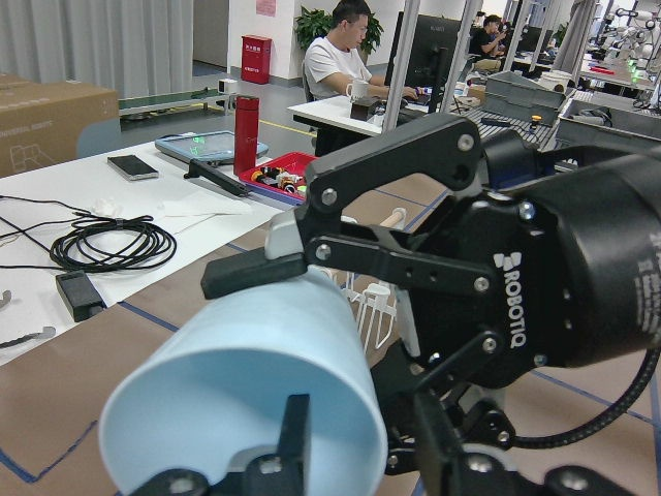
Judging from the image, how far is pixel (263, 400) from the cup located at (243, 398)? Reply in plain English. Just about 0.8 cm.
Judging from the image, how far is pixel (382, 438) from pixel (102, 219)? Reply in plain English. Just about 101.4 cm.
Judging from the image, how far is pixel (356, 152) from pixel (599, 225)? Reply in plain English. Just about 8.5 cm.
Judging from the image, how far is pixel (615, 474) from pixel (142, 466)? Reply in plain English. Just about 58.4 cm.
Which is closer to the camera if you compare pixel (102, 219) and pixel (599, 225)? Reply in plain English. Pixel (599, 225) is closer to the camera.
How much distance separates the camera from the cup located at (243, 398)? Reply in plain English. Roughly 17.9 cm from the viewpoint.
